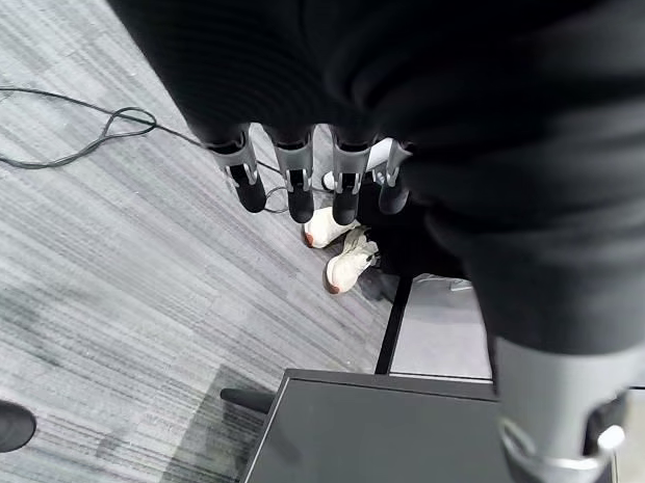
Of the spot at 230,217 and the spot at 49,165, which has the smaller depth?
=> the spot at 49,165
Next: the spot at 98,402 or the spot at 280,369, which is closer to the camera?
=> the spot at 98,402
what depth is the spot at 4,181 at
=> ~49.9 cm
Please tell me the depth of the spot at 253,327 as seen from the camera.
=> ~71.1 cm
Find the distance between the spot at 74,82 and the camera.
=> ~58.9 cm
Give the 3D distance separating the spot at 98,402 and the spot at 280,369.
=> ~34.9 cm
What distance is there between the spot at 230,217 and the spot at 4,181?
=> ~35.9 cm
